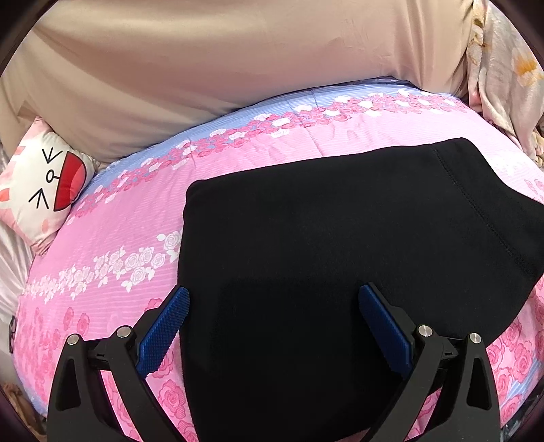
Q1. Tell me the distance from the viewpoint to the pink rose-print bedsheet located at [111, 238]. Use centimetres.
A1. ~26 centimetres

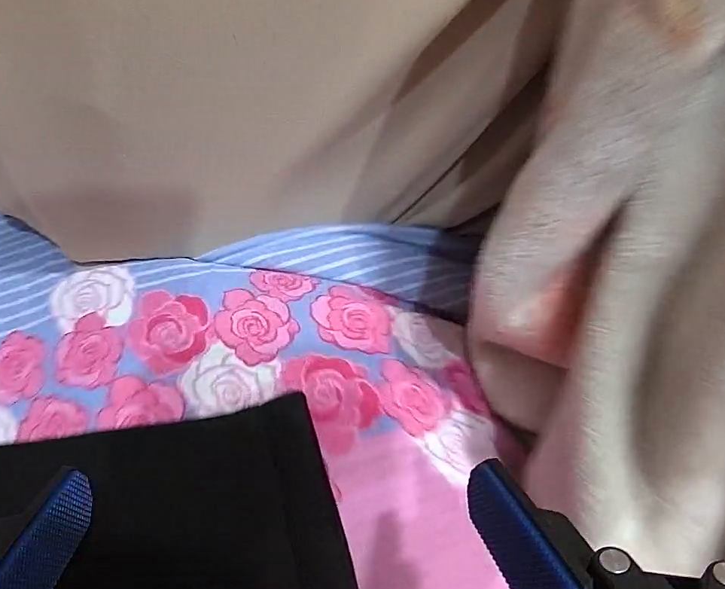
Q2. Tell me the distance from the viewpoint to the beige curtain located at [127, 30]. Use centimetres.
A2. ~13 centimetres

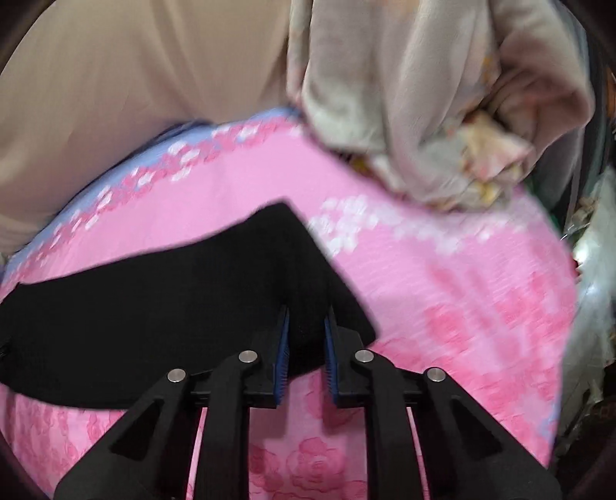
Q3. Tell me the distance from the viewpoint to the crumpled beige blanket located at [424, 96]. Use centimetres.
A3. ~17 centimetres

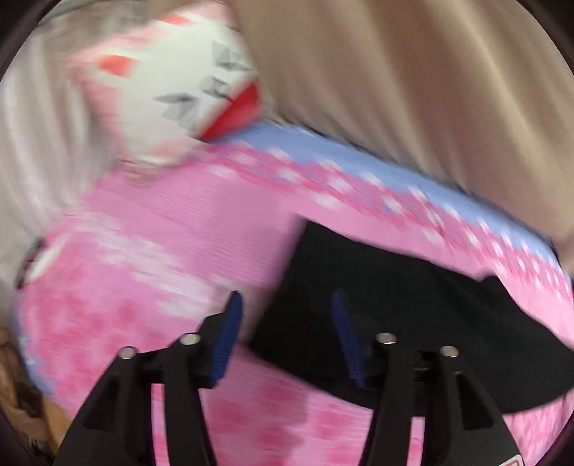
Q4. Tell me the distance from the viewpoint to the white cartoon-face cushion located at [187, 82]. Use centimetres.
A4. ~29 centimetres

